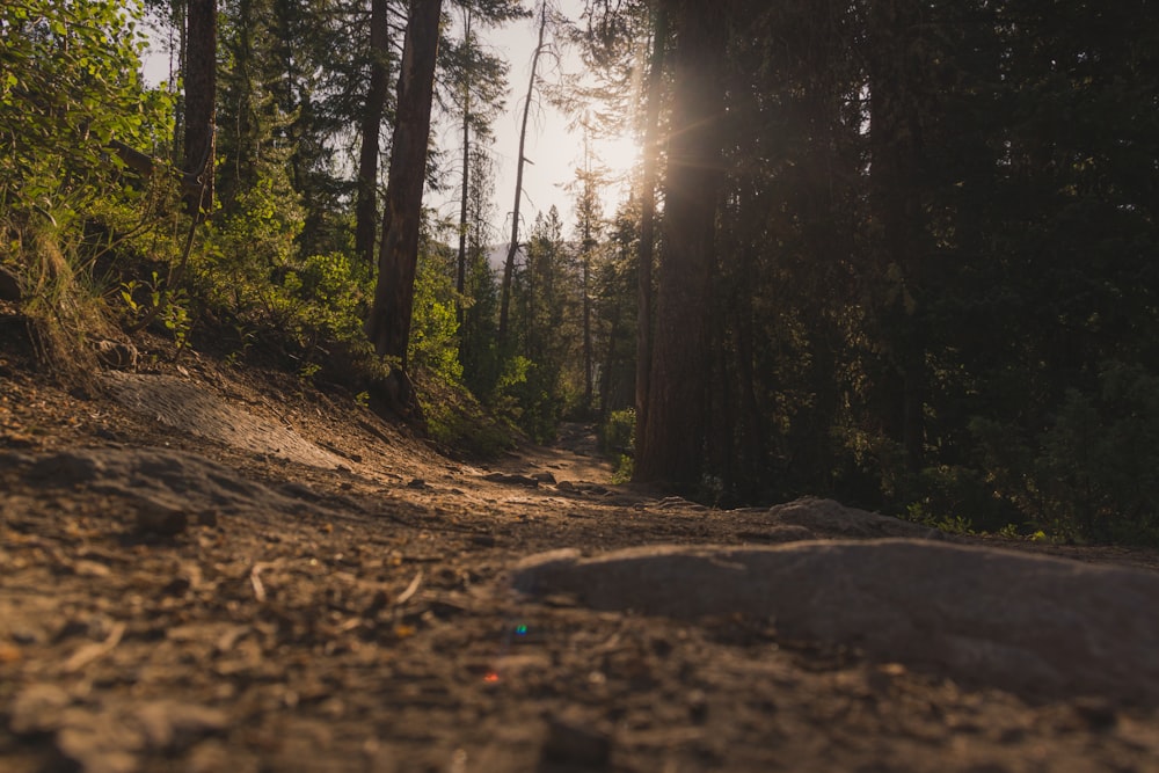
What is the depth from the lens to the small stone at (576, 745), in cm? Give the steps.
Edges: (540, 745), (613, 745)
Actual size parallel to the image plane ≈ 12.8 cm
Apparent size = 613 − 540 = 73 px
Focal length ≈ 670 px
Depth = focal length × actual size ÷ apparent size = 670 × 12.8 ÷ 73 = 117.5 cm
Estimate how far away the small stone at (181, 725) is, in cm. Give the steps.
Edges: (136, 722), (229, 722)
Actual size parallel to the image plane ≈ 16.4 cm
Apparent size = 229 − 136 = 93 px
Depth = focal length × actual size ÷ apparent size = 670 × 16.4 ÷ 93 = 118.2 cm
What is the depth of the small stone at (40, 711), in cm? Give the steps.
Edges: (12, 706), (68, 706)
Actual size parallel to the image plane ≈ 9.8 cm
Apparent size = 68 − 12 = 56 px
Depth = focal length × actual size ÷ apparent size = 670 × 9.8 ÷ 56 = 117.3 cm
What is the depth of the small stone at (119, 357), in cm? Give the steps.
Edges: (94, 348), (139, 354)
Actual size parallel to the image plane ≈ 34.3 cm
Apparent size = √((139 − 94)² + (354 − 348)²) = 45 px
Depth = focal length × actual size ÷ apparent size = 670 × 34.3 ÷ 45 = 510.7 cm
